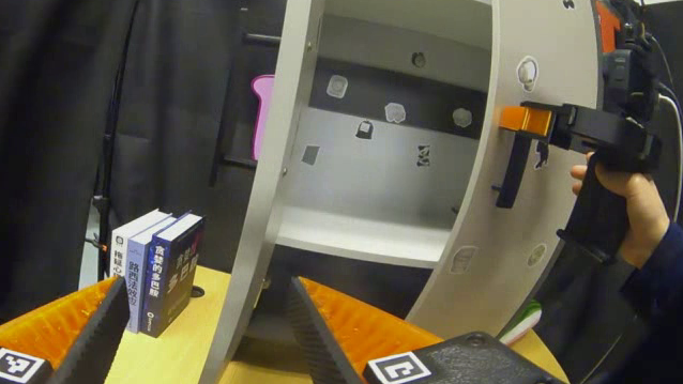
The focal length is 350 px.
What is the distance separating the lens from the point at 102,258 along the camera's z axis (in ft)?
2.206

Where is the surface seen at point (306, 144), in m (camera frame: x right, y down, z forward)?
(-0.071, -0.110, 0.700)

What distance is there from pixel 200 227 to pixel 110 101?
0.354 metres

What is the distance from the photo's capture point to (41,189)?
46.7 cm

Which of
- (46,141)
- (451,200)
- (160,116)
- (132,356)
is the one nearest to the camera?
(46,141)

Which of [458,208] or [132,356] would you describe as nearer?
[132,356]

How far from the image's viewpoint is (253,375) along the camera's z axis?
0.508 metres

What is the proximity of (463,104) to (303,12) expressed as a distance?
0.607m

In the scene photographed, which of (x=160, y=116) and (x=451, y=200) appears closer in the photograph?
(x=160, y=116)

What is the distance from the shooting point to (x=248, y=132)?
700 mm

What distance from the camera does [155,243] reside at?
0.509m

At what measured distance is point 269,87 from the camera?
2.139 feet

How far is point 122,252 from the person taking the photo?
501 millimetres

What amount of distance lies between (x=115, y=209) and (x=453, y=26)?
854 millimetres

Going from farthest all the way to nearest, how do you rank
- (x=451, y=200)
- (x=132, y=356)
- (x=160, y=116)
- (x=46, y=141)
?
(x=451, y=200), (x=160, y=116), (x=132, y=356), (x=46, y=141)

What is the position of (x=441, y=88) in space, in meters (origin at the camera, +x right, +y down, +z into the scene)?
(0.226, -0.229, 0.679)

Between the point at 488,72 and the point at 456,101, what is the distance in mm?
116

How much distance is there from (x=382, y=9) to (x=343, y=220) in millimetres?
424

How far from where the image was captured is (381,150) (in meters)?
0.711

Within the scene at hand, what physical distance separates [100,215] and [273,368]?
0.546 m

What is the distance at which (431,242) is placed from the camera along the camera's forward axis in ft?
1.836

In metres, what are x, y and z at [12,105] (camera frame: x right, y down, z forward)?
(-0.506, -0.139, 0.333)
